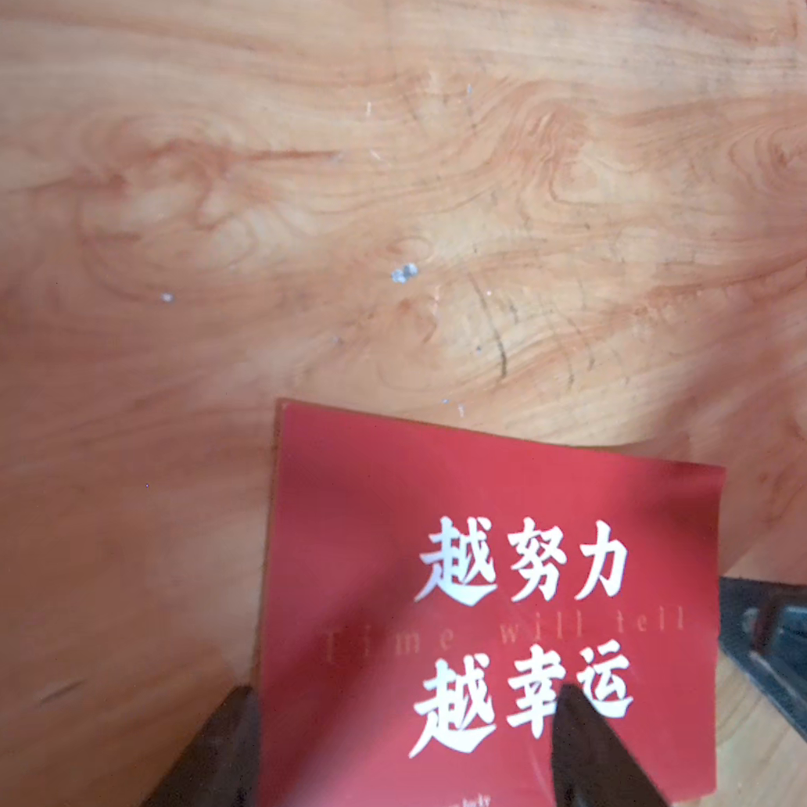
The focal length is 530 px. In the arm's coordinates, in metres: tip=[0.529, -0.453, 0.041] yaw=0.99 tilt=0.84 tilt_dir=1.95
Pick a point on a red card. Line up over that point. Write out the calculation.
Red card: pixel (482, 569)
Going straight down, the gripper lands at: (366, 701)
Gap right in the picture ≈ 0.031 m
Gap up in the picture ≈ 0.023 m
Picture right, in the arm's axes = (cos(yaw), sin(yaw)) = (cos(0.99), sin(0.99)) = (0.549, 0.836)
Picture up, in the arm's axes = (-sin(yaw), cos(yaw)) = (-0.836, 0.549)
Move = gap right × picture right + gap up × picture up = 0.031 × (0.549, 0.836) + 0.023 × (-0.836, 0.549) = (-0.002, 0.039) m
Goal = tip + move = (0.529, -0.453) + (-0.002, 0.039) = (0.527, -0.414) m
Length of the move = √((-0.002)² + 0.039²) = 0.039 m
Already lined up (within 0.02 m)? 0.039 ≥ 0.02, so no
